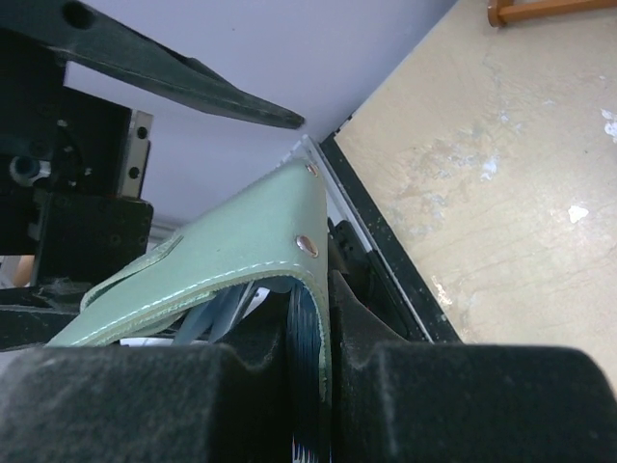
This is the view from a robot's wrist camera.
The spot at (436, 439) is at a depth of 30 millimetres.
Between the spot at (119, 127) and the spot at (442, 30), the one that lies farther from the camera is the spot at (442, 30).
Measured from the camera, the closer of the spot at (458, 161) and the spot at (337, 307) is the spot at (337, 307).
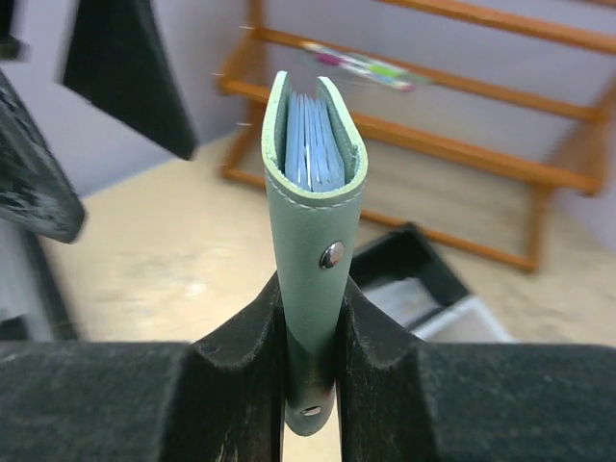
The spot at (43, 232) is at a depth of 114 millimetres.
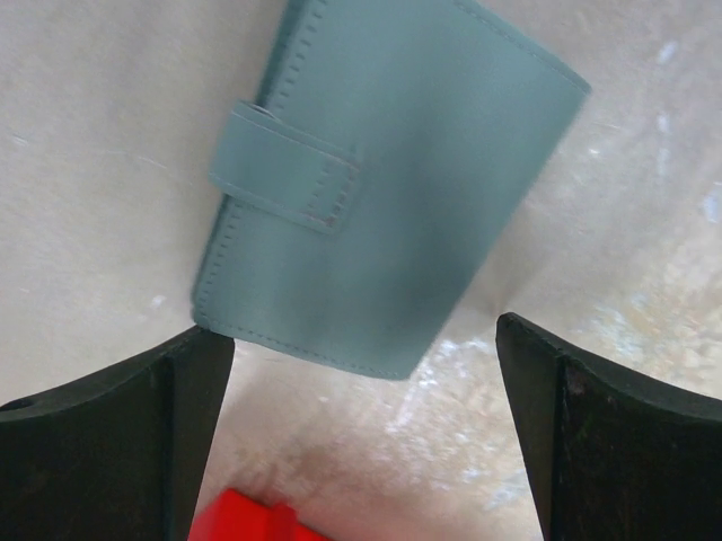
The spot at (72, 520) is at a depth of 72 millimetres.
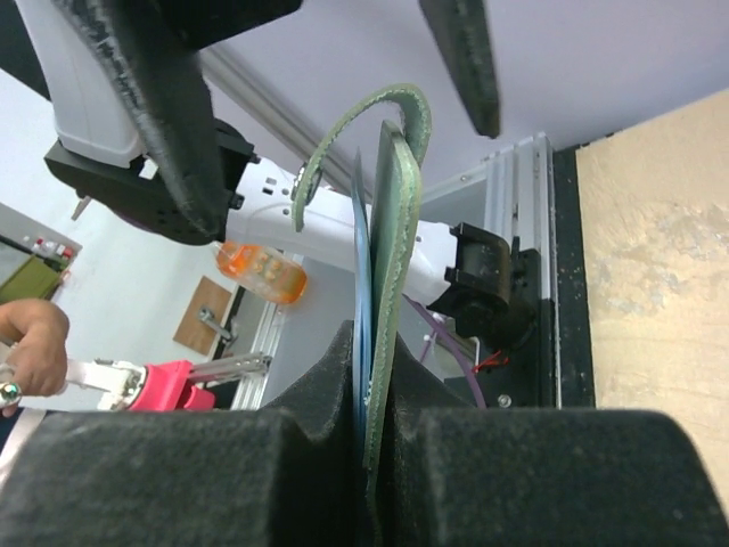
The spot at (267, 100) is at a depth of 641 millimetres.
